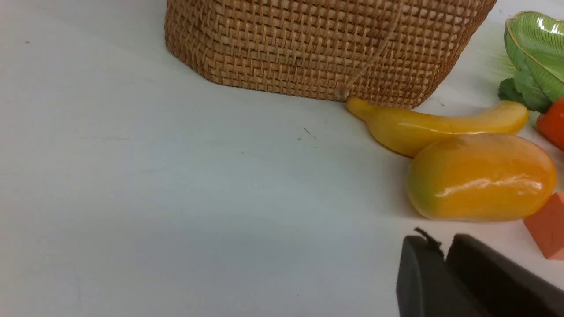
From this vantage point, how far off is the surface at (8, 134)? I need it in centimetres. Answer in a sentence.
The surface at (8, 134) sits 22.7 cm from the camera.
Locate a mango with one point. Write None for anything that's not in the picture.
(480, 178)
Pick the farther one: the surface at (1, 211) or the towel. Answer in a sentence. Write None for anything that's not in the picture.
None
